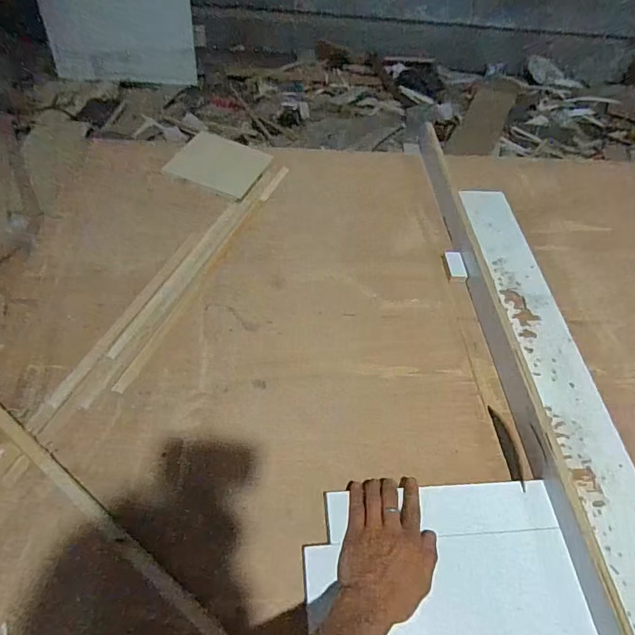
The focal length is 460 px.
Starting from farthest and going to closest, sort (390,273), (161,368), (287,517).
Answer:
1. (390,273)
2. (161,368)
3. (287,517)

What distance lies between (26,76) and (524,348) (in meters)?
2.454

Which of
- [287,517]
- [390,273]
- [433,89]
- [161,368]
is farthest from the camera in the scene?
[433,89]

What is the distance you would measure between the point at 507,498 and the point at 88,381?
58.7 cm

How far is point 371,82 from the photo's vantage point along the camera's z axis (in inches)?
101.24

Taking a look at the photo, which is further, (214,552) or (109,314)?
(109,314)

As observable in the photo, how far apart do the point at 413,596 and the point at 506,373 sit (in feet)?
1.215

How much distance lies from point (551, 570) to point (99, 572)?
0.524 meters

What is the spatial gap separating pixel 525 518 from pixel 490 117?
225.9cm

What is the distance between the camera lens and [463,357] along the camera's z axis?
0.735 meters

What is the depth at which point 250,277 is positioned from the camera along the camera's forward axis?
78.3 centimetres

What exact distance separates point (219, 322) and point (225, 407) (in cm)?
14.7

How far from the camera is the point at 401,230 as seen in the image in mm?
885

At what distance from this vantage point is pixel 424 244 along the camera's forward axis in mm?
869

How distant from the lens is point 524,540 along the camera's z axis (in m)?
0.558

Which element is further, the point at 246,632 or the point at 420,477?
the point at 420,477

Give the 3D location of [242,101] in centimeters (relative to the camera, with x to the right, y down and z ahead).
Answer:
(-37.6, -108.7, 229.3)

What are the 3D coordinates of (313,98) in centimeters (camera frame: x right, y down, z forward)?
(-2.3, -114.1, 237.5)

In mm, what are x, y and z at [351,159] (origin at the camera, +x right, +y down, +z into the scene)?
(75, -351, 1015)

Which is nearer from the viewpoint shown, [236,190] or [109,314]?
[109,314]

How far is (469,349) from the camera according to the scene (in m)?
0.745

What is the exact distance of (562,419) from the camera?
2.135 ft

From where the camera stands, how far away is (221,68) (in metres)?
2.473
